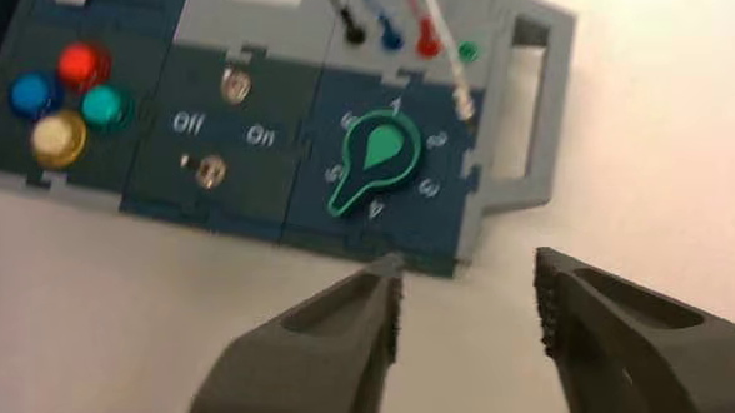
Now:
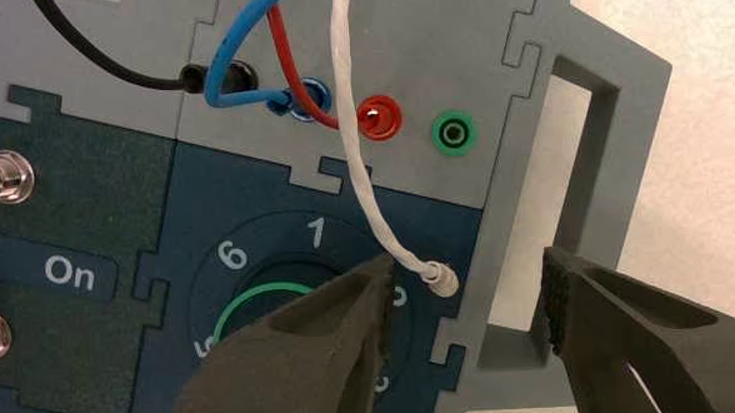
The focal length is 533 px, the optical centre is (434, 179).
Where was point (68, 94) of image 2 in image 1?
[271, 46]
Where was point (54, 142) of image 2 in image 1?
[262, 69]
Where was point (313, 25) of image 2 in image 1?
[394, 9]
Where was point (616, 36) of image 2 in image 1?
[545, 4]
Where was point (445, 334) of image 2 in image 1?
[469, 158]
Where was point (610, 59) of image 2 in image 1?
[544, 14]
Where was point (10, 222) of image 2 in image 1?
[234, 110]
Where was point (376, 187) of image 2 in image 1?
[428, 81]
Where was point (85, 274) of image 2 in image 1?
[270, 134]
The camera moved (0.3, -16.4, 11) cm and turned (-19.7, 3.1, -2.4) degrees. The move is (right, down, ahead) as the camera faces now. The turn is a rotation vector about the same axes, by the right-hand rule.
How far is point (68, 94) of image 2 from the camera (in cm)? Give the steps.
In image 1: (271, 46)
Lens distortion: small
Without the rotation = (271, 46) rotated by (19.7, -3.1, 2.4) degrees = (219, -191)
Shift in y = -191 - 94 = -285 px
Pixels from centre = -191 - 179 = -370 px
Depth = (focal length · move down - pixels from centre · move ahead) / shift = (533 · (-16.4) - (-370) · 11) / (-285) = (-8741.2 - (-4070)) / (-285) = -4671.2 / (-285) = 16.4 cm
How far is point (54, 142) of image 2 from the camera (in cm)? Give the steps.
In image 1: (262, 69)
Lens distortion: small
Without the rotation = (262, 69) rotated by (19.7, -3.1, 2.4) degrees = (210, -161)
Shift in y = -161 - 142 = -303 px
Pixels from centre = -161 - 179 = -340 px
Depth = (focal length · move down - pixels from centre · move ahead) / shift = (533 · (-16.4) - (-340) · 11) / (-303) = (-8741.2 - (-3740)) / (-303) = -5001.2 / (-303) = 16.5 cm
